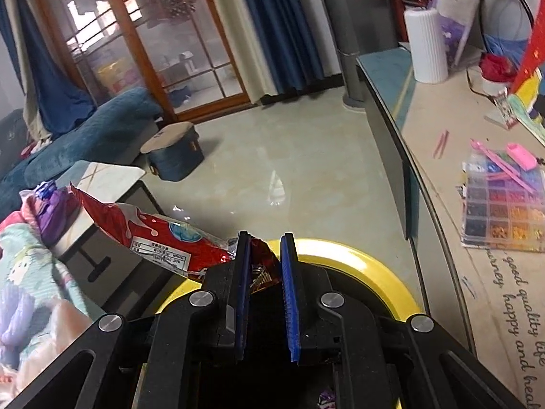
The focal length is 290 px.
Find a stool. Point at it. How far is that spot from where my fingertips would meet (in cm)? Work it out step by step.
Where the fingertips would meet: at (268, 251), depth: about 12.9 cm
Stool: at (173, 150), depth: about 155.0 cm
Forward = object depth - fingertip depth = 155.0 - 12.9 = 142.1 cm
Right of the fingertips: about -50.6 cm
Down from the fingertips: about -14.2 cm
Total distance = sqrt(forward^2 + right^2 + down^2) = sqrt(142.1^2 + (-50.6)^2 + (-14.2)^2) = 151.5 cm
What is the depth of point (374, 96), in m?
0.755
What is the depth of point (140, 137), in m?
2.052
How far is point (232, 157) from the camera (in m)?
1.658
